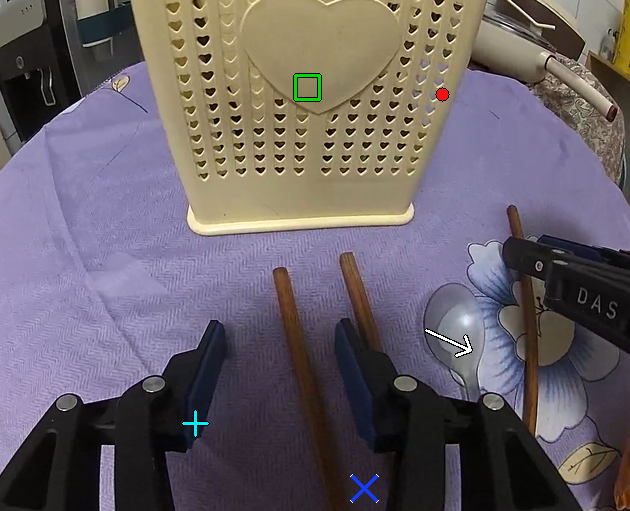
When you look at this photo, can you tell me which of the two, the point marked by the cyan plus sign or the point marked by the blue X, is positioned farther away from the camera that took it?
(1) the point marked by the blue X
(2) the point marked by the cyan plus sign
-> 1
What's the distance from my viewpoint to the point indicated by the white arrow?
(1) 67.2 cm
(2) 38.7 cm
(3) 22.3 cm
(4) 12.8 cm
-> 4
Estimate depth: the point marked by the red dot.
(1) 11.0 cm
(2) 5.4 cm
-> 1
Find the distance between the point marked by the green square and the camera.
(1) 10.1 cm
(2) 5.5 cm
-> 1
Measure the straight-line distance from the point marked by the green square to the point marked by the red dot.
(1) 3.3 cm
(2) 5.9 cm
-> 2
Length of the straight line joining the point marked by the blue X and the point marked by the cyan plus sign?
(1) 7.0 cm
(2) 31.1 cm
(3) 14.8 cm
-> 1
